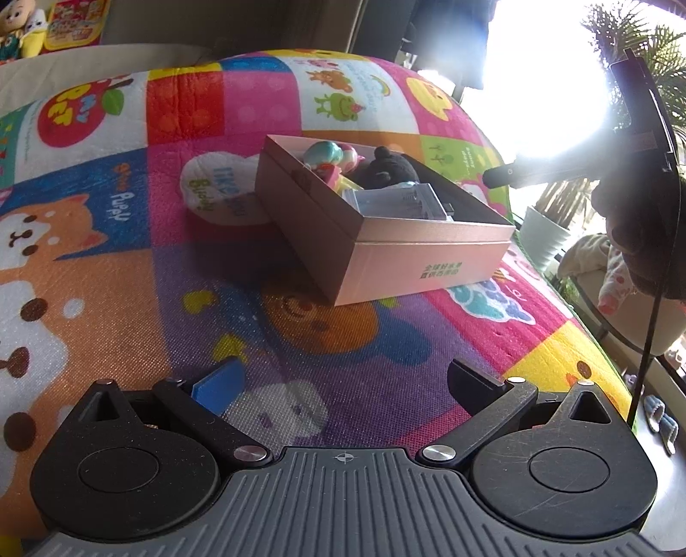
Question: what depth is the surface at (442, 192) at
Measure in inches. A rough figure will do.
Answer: 14 inches

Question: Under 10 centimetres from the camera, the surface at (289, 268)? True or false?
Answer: false

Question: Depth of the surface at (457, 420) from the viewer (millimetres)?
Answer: 169 millimetres

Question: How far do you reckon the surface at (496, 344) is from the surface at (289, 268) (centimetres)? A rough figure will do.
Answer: 18 centimetres

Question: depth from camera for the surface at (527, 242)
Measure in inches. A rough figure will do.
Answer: 64 inches

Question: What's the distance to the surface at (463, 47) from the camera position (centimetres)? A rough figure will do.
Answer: 131 centimetres

